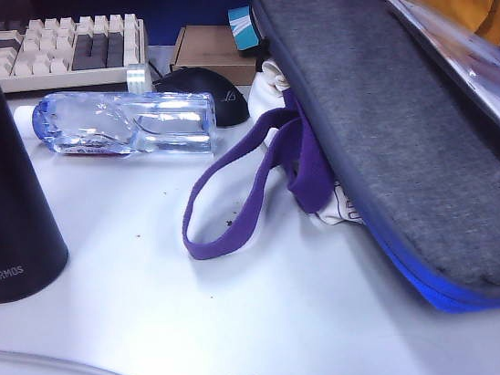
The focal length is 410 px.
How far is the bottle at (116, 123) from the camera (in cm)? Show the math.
Actual size ≈ 16.2 cm
Edge pixels: (32, 123), (214, 123)
Apparent size = 214 − 32 = 182 px
Distance from the camera = focal length × actual size / apparent size = 410 × 16.2 / 182 = 36.5 cm
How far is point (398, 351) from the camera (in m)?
0.239
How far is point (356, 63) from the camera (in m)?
0.349
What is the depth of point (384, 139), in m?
0.283
